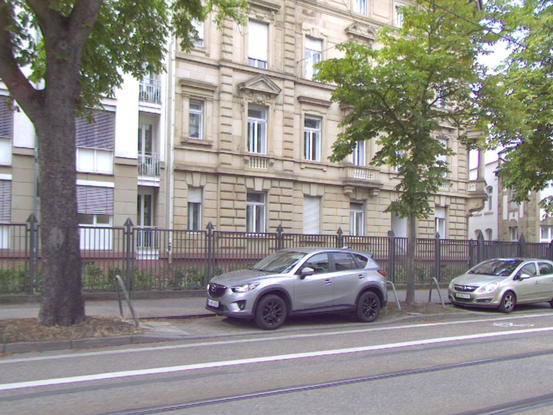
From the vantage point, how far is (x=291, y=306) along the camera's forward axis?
1006 centimetres

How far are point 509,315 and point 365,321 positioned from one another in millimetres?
4148

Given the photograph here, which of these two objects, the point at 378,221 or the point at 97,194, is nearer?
the point at 97,194

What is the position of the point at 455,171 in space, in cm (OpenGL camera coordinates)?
(1059, 198, -3008)

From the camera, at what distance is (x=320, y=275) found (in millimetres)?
10545

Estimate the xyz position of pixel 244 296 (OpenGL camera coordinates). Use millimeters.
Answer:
(-654, -1705, -9454)

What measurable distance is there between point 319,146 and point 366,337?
16.9 metres

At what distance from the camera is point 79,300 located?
835 centimetres

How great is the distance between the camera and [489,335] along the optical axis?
901 centimetres

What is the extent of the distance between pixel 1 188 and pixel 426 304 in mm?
14702

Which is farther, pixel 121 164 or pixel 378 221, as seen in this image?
pixel 378 221

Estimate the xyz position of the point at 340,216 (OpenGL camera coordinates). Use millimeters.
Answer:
(3214, -483, -25180)

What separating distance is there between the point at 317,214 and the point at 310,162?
8.31 feet

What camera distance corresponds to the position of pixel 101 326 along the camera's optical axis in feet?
27.0

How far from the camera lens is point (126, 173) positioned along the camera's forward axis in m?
19.2

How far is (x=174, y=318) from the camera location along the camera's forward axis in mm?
10478

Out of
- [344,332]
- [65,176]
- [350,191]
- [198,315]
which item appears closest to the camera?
[65,176]

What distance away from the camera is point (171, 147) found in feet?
66.6

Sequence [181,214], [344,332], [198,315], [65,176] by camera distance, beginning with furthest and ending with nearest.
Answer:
1. [181,214]
2. [198,315]
3. [344,332]
4. [65,176]

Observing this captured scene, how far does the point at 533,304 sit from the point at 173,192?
13.7 m

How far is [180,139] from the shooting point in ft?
67.3

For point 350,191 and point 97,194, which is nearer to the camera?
point 97,194

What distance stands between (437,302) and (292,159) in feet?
38.1
